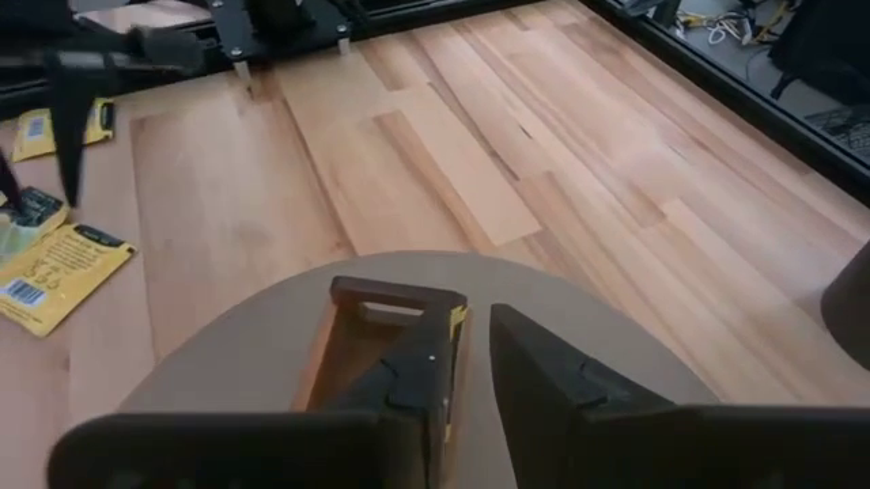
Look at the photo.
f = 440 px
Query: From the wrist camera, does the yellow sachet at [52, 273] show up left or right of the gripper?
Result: Left.
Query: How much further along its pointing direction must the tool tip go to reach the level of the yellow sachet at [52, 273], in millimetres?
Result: 170 mm.
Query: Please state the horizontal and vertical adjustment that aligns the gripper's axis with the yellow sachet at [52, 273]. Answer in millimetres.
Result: 263 mm left, 63 mm down.
